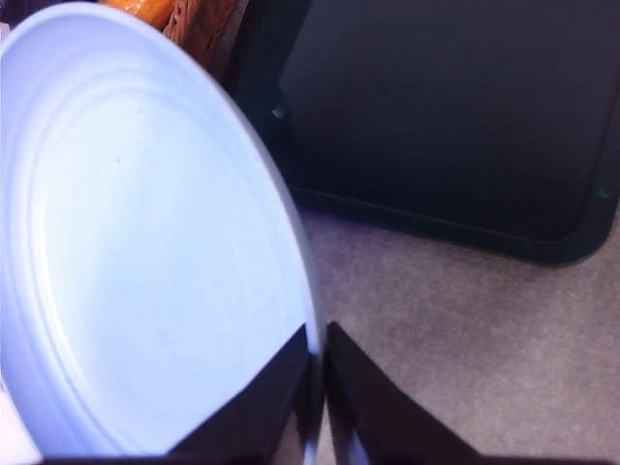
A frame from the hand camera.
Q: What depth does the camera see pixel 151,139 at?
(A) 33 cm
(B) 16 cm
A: (B)
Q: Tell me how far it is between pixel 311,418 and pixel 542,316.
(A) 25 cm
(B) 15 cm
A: (B)
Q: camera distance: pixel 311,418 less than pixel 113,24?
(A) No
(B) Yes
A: (B)
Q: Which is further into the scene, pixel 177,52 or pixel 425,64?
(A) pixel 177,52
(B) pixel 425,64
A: (B)
